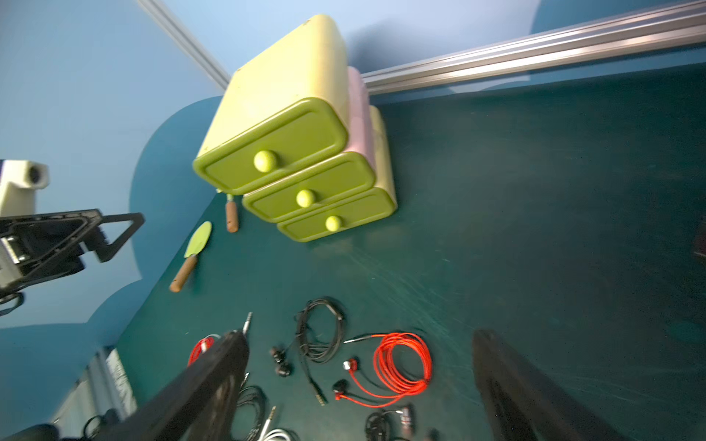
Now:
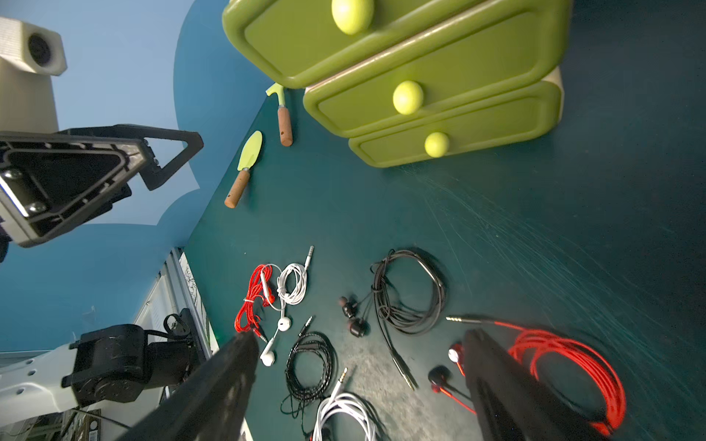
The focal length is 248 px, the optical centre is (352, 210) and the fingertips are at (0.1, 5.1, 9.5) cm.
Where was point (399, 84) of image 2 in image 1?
[300, 191]
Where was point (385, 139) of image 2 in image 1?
[302, 222]
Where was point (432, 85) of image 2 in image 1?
[318, 191]
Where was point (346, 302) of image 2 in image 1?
[276, 350]
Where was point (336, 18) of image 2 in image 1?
[256, 166]
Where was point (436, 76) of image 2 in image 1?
[320, 186]
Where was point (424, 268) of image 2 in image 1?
[331, 310]
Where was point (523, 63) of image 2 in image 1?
[360, 180]
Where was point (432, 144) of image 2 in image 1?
[330, 223]
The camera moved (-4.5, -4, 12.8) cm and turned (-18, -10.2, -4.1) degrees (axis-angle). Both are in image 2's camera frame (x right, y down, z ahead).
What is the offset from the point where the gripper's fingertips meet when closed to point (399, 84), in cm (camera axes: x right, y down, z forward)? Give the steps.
Same point in image 1: (300, 191)
Lens distortion: small
With the camera's turn undone = (300, 191) rotated by (18, 10.2, 4.1) degrees = (347, 107)
Shift in x = 347 - 399 = -52 px
Pixels from centre = 347 - 352 = -5 px
Depth = (focal length · move right - pixels from centre · move ahead) / shift = (248 · (-4.5) - (-5) · 12.8) / (-52) = (-1116 - (-64)) / (-52) = -1052 / (-52) = 20.2 cm
Right of the camera ≈ 3.9 cm
Down from the camera ≈ -9.5 cm
Offset = (right, down, depth) - fingertips = (3.9, -9.5, 20.2) - (0.1, 5.1, 9.5) = (3.8, -14.6, 10.7) cm
Between the fingers? no
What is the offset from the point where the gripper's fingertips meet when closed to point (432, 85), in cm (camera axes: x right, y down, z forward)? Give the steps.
Same point in image 1: (318, 191)
Lens distortion: small
With the camera's turn undone = (318, 191) rotated by (18, 10.2, 4.1) degrees = (366, 107)
Shift in x = 366 - 432 = -66 px
Pixels from centre = 366 - 352 = 14 px
Depth = (focal length · move right - pixels from centre · move ahead) / shift = (248 · (-4.5) - 14 · 12.8) / (-66) = (-1116 - 179.2) / (-66) = -1295.2 / (-66) = 19.6 cm
Right of the camera ≈ 6.4 cm
Down from the camera ≈ -9.2 cm
Offset = (right, down, depth) - fingertips = (6.4, -9.2, 19.6) - (0.1, 5.1, 9.5) = (6.3, -14.3, 10.1) cm
Between the fingers? no
